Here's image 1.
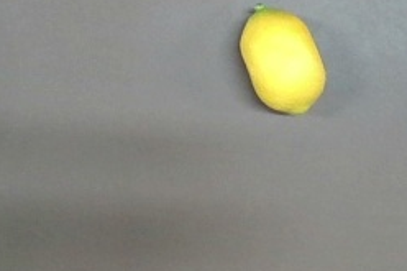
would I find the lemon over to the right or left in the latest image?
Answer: right
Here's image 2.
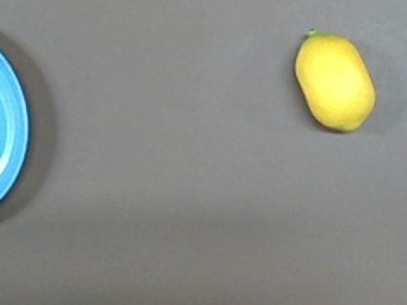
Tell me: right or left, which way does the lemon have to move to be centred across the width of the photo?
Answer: left
